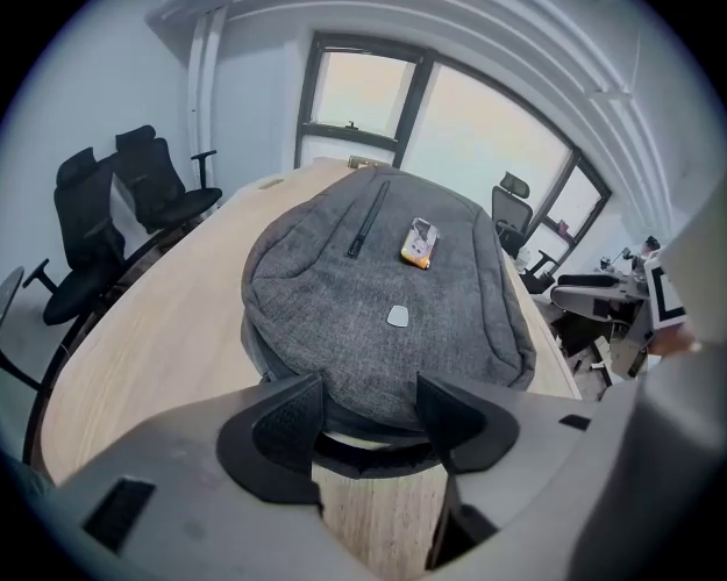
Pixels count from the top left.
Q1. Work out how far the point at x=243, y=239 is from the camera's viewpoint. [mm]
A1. About 227 mm.

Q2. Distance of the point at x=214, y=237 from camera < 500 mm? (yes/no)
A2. Yes

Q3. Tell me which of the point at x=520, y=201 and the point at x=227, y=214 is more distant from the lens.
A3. The point at x=520, y=201 is more distant.

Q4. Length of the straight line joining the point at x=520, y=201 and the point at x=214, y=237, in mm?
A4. About 2011 mm.

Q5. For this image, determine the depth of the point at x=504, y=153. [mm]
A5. It's 1030 mm away.

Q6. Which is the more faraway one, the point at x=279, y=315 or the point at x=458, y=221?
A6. The point at x=458, y=221 is deeper.

